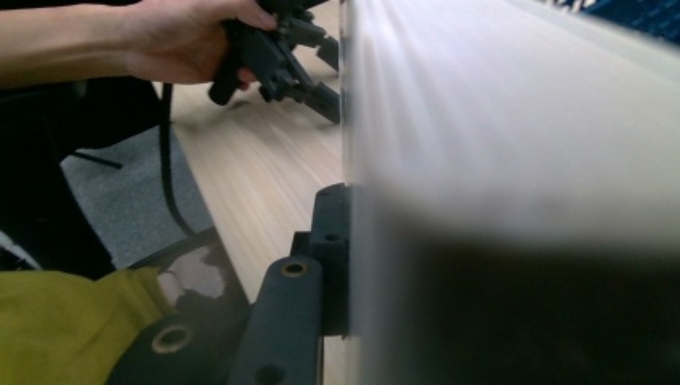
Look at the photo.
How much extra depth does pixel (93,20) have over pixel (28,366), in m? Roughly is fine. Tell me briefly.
About 0.09 m further away.
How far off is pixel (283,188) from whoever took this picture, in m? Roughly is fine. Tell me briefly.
0.27 m, roughly.
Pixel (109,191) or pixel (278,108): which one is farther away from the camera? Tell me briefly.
It would be pixel (109,191).
